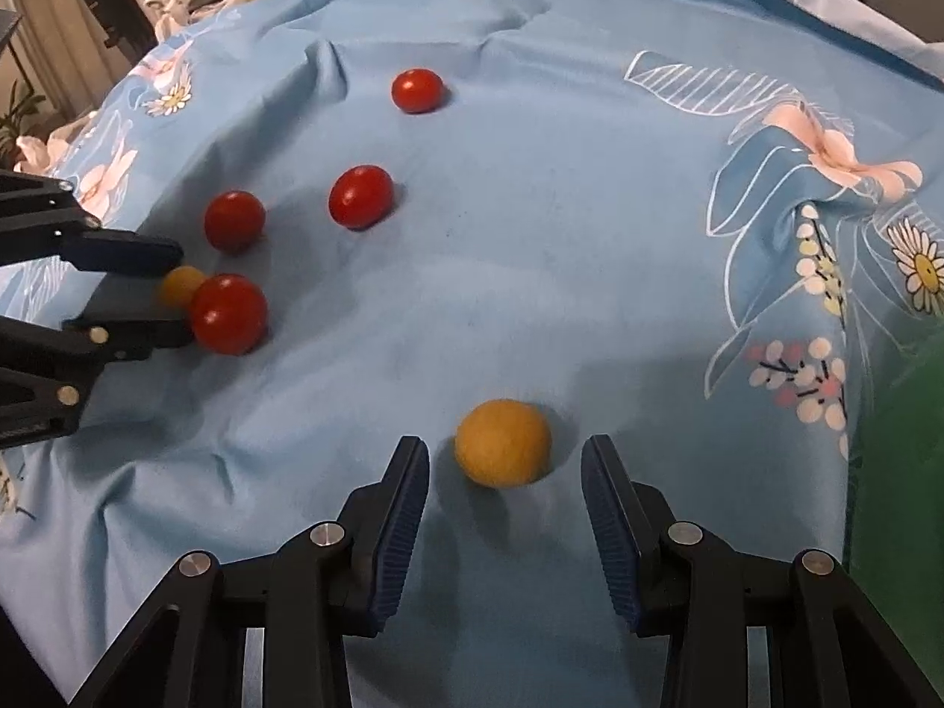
Q: Nudging the blue floral cloth @ [685, 215] so it sits nearer the image's vertical centre line means moving it which way, right or left?
A: left
Q: In a top-bottom mirrored copy of this photo, which side shows the blue floral cloth @ [685, 215], left or right?
A: right
